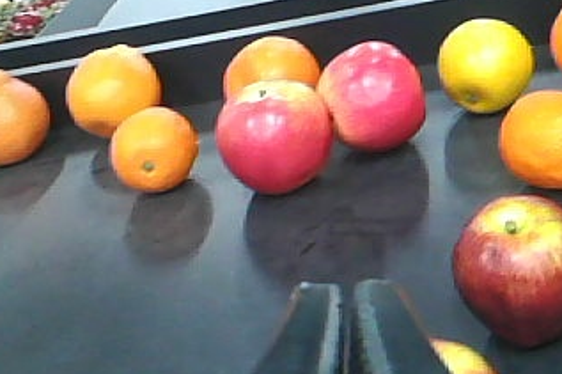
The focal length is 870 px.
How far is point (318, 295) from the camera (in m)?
0.118
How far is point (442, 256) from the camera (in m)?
0.606
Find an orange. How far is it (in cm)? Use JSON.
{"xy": [550, 135], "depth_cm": 61.5}
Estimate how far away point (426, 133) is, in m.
0.786
